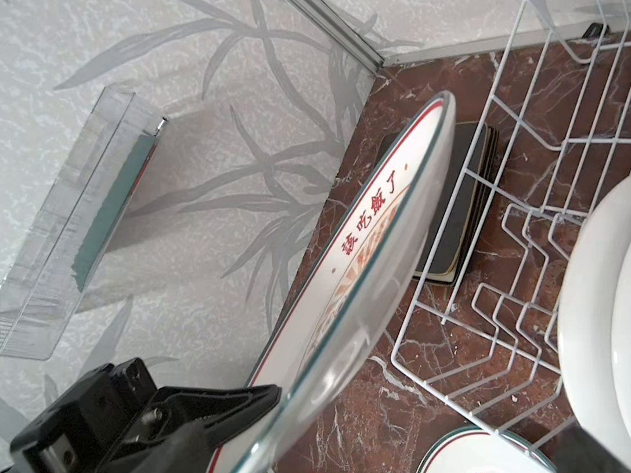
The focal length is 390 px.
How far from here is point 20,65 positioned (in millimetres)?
595

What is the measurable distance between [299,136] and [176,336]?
42.8 centimetres

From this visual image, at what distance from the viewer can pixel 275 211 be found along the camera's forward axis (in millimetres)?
823

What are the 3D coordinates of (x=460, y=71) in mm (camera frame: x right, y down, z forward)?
(240, -255, 609)

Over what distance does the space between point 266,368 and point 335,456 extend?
371mm

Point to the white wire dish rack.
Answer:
(526, 20)

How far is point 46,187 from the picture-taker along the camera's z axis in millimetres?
642

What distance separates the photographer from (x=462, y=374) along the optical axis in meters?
0.449

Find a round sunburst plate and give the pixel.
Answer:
(374, 261)

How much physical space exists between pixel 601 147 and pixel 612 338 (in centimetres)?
28.6

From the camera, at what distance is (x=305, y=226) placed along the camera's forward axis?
86.3 cm

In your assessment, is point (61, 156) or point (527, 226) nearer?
point (527, 226)

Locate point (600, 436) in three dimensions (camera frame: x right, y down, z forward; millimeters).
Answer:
(180, 118, 226)

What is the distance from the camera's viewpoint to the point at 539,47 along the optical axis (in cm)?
49.6

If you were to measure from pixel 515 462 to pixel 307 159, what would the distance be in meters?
0.625

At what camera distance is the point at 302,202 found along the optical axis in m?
0.849

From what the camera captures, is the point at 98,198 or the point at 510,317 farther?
the point at 98,198

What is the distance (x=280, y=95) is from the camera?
0.774 m

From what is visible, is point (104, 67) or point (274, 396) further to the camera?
point (104, 67)
